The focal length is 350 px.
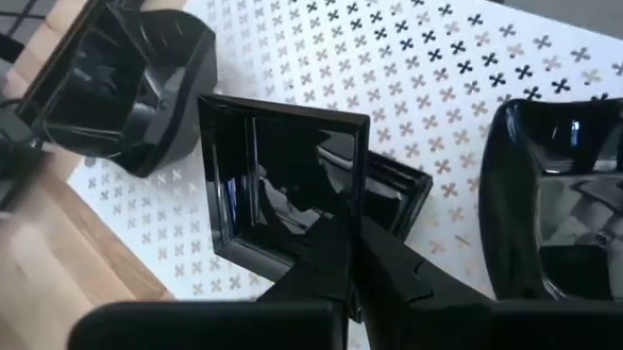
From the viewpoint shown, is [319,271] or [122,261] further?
[122,261]

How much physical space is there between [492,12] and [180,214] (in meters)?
0.194

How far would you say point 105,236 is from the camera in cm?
39.9

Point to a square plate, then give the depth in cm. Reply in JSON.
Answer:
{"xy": [283, 190], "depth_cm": 12.5}

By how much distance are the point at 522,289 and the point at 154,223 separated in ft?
0.610

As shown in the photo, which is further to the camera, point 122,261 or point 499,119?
point 122,261

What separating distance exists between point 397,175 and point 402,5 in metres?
0.101

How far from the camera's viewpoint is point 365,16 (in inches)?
7.33

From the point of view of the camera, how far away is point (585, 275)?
10.5 centimetres

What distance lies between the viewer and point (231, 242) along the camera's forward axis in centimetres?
13.3

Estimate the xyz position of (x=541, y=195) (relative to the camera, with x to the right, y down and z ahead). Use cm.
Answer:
(7.8, 0.7, 11.4)

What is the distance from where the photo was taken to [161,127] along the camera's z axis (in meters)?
0.169

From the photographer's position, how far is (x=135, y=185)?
21.6 centimetres

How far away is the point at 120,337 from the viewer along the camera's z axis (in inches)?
1.45

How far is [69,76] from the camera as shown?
0.657ft

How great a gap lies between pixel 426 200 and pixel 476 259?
3.1 centimetres

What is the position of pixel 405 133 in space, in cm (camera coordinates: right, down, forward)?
(4.5, -2.0, 16.4)

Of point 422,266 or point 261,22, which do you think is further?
point 261,22
